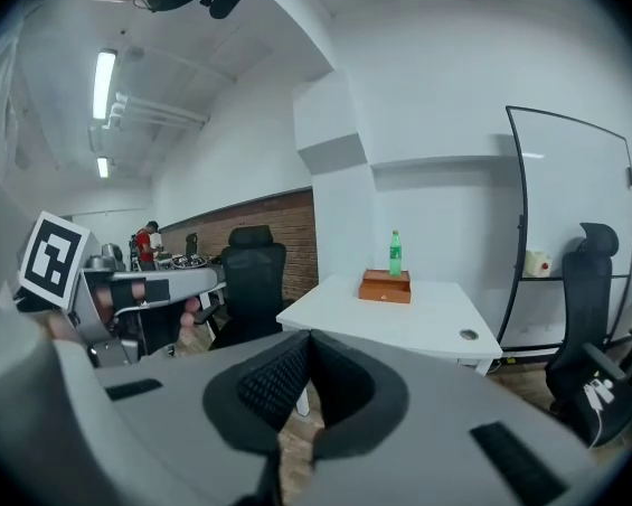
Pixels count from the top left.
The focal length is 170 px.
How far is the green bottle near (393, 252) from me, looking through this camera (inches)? The distance between the camera and the green bottle near (393, 252) comes out to 33 inches.
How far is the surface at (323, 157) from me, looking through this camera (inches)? The distance between the camera and the surface at (323, 157) comes out to 39 inches.
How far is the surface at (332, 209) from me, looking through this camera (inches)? The distance between the camera and the surface at (332, 209) comes out to 44 inches.
